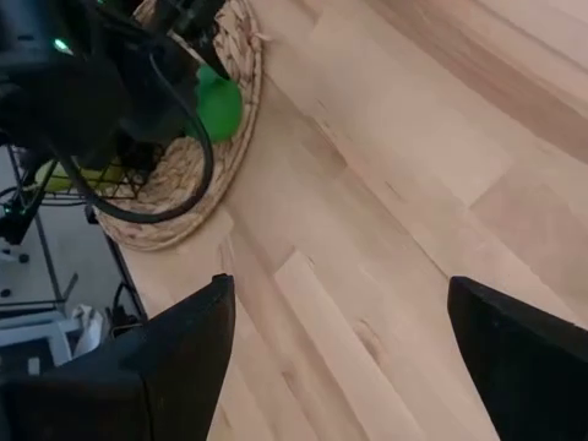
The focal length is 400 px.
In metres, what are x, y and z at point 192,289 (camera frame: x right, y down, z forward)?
(-0.119, 0.082, 0.477)

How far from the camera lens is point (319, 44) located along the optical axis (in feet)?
1.304

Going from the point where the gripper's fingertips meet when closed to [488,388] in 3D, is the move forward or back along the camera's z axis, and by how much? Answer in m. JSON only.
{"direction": "back", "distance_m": 0.023}

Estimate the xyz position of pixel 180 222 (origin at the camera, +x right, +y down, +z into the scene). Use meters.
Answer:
(-0.134, 0.002, 0.480)

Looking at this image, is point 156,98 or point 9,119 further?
point 156,98

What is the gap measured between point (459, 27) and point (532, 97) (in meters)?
0.085

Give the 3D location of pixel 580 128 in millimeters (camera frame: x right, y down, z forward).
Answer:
(190, -61, 253)

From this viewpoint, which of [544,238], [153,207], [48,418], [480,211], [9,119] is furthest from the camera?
[153,207]

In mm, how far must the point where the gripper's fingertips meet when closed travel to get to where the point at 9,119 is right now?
194

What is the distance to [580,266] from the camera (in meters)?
0.246

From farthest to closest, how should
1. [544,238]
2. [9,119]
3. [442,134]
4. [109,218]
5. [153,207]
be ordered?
1. [109,218]
2. [153,207]
3. [442,134]
4. [544,238]
5. [9,119]

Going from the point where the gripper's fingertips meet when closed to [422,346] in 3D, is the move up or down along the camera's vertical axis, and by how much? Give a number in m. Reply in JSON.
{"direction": "down", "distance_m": 0.078}

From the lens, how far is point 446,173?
305mm

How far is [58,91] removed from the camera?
0.205m

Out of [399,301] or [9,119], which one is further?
[399,301]

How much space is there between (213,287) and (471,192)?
251mm

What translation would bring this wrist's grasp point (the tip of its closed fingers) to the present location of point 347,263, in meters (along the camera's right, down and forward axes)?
(0.033, 0.019, 0.242)

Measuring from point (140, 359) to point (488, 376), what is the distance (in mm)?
72

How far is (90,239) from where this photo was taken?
245.3 centimetres

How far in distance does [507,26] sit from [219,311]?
0.313m

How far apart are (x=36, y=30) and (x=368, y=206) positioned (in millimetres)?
253

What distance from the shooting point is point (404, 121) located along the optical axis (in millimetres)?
331

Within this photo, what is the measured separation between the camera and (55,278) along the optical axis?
2.688 meters

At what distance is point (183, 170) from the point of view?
492 mm

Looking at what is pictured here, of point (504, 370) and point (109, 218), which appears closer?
point (504, 370)

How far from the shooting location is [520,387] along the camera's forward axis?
75mm

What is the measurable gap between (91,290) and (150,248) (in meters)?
2.136
